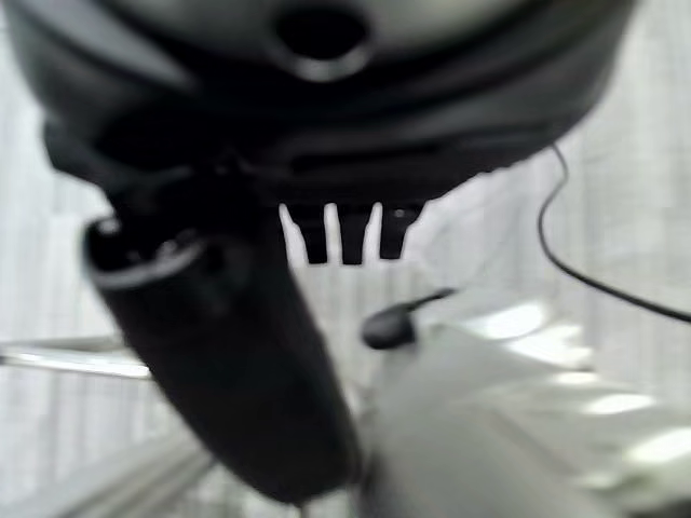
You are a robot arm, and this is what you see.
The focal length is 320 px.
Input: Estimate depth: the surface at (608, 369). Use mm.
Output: 575 mm
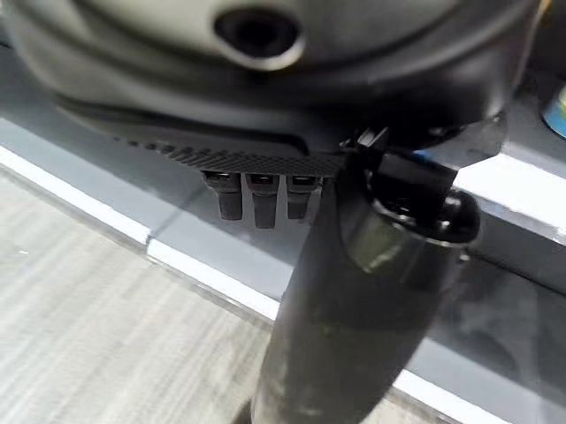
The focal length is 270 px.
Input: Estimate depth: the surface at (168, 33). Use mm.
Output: 42 mm
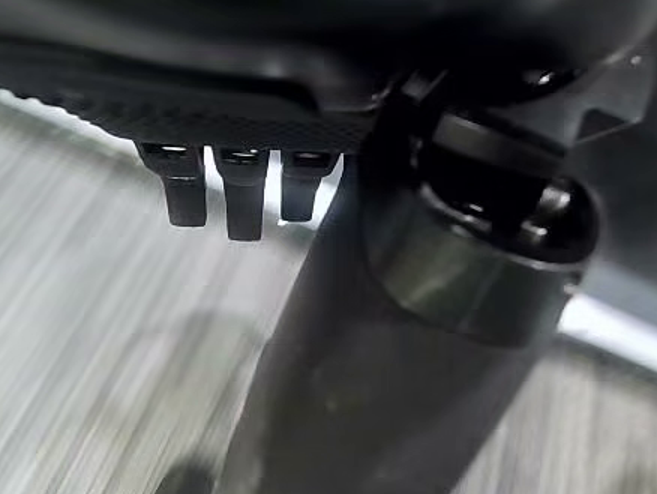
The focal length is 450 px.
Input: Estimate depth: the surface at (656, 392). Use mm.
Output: 744 mm
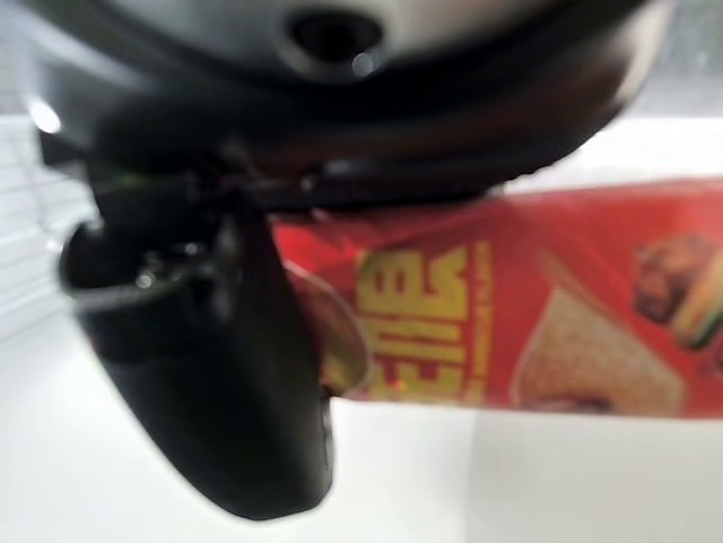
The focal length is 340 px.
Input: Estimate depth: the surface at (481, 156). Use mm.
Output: 62 mm
